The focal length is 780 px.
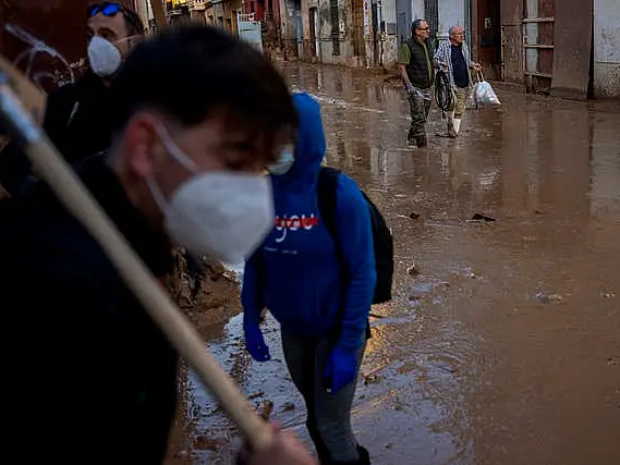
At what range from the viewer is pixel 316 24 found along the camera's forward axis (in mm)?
34686

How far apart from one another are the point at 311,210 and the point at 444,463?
1.49m

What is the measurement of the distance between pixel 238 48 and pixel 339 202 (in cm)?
140

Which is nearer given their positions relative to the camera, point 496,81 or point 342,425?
point 342,425

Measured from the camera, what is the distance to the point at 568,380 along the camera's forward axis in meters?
4.01

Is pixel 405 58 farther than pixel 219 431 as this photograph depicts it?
Yes

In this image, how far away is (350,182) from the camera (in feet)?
8.83

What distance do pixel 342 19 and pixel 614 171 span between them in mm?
23994

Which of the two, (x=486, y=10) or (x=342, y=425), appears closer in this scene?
(x=342, y=425)

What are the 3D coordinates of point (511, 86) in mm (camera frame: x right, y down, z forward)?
(4752, -3442, 18420)

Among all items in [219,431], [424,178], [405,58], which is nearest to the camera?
[219,431]

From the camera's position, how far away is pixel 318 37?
1359 inches

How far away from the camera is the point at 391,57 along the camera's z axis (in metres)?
26.1

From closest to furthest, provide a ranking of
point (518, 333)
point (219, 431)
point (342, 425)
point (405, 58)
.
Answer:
point (342, 425) < point (219, 431) < point (518, 333) < point (405, 58)

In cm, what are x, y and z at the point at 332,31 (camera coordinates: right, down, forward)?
(95, -840, 3265)

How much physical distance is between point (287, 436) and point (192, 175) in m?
0.46

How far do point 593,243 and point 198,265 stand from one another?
4733mm

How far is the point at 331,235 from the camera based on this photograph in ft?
8.57

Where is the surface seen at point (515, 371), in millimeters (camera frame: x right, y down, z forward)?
(1093, 741, 4149)

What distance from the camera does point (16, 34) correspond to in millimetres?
3826

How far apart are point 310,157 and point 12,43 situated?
6.56ft

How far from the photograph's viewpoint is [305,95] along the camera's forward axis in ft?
8.54

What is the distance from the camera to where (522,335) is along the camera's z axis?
15.0 feet
